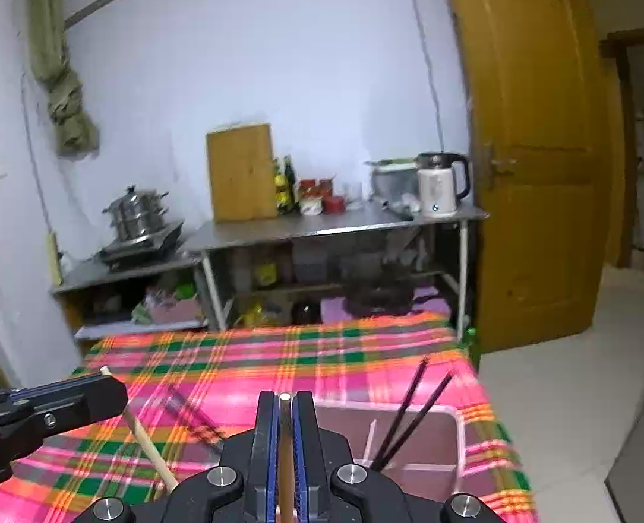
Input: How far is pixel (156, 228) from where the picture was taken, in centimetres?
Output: Roughly 143.8 cm
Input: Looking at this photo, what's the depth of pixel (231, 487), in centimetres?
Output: Roughly 6.6 cm
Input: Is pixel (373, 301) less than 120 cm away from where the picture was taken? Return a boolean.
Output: False
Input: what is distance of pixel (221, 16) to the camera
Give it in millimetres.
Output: Roughly 1421 mm
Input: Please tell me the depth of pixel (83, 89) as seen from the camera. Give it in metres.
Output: Roughly 1.435 m
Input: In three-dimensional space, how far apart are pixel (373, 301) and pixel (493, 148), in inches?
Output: Roughly 32.0 in
